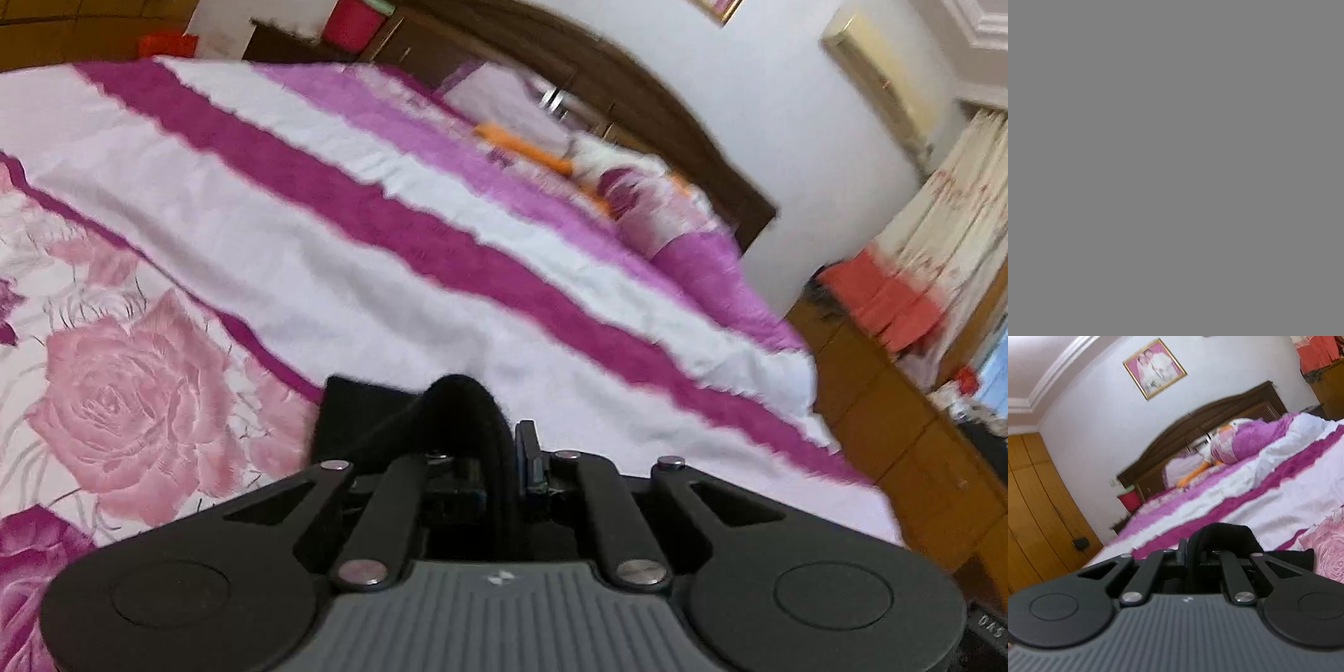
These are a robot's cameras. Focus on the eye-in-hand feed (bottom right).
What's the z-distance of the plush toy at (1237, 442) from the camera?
3 ft

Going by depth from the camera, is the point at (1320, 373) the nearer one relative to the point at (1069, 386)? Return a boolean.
true

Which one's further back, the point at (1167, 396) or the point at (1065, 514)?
the point at (1065, 514)

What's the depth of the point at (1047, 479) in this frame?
8 ft

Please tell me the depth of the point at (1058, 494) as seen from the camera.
8 ft

